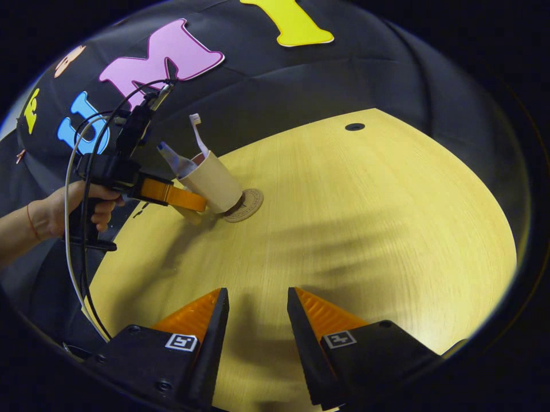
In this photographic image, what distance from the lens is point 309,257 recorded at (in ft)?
0.71

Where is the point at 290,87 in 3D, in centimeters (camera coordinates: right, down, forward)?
(6.0, -38.2, 42.0)

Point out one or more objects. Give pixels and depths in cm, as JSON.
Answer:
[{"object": "round coaster", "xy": [247, 203], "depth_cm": 34.9}]

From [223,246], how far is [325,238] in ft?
0.54

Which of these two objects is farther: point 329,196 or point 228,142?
point 228,142

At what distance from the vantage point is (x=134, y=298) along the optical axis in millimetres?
256

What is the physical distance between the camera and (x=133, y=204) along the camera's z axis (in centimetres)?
73.8

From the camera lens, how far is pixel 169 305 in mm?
222

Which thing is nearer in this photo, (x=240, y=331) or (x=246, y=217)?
(x=240, y=331)

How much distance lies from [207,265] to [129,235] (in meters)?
0.46

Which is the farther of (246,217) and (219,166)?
(246,217)

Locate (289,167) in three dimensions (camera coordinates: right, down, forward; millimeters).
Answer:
(32, -93, 389)

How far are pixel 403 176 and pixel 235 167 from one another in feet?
1.36

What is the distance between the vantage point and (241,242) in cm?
27.8

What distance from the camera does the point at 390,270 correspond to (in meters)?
0.16

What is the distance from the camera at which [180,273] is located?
0.27 metres

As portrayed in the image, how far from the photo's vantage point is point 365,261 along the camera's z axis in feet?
0.60

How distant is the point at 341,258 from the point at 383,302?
0.266 feet
